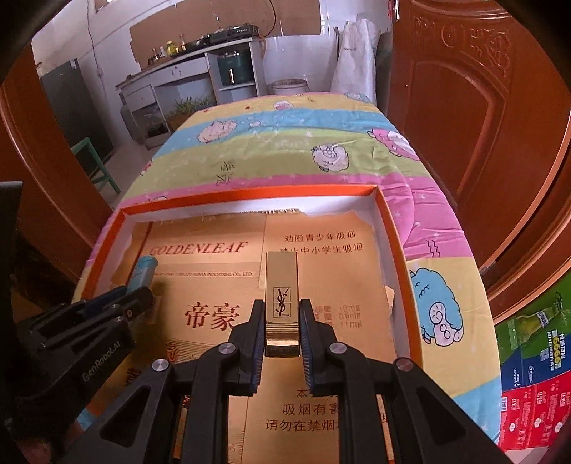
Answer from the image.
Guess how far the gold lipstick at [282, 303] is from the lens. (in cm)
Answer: About 10.9 centimeters.
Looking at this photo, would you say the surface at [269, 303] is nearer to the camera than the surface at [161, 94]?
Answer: Yep
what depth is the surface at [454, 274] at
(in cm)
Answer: Around 16.3 centimeters.
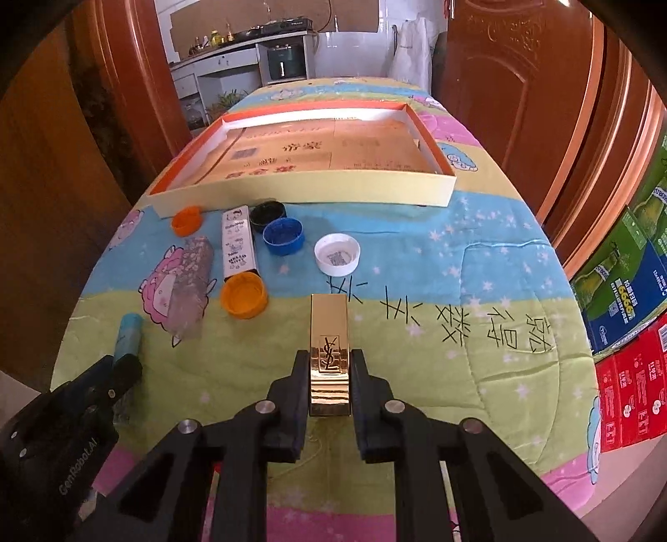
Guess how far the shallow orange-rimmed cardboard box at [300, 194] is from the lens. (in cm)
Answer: About 20.8 centimeters.
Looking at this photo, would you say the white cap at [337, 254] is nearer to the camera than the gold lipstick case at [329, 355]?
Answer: Nope
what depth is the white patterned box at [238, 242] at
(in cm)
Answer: Around 18.2 centimeters.
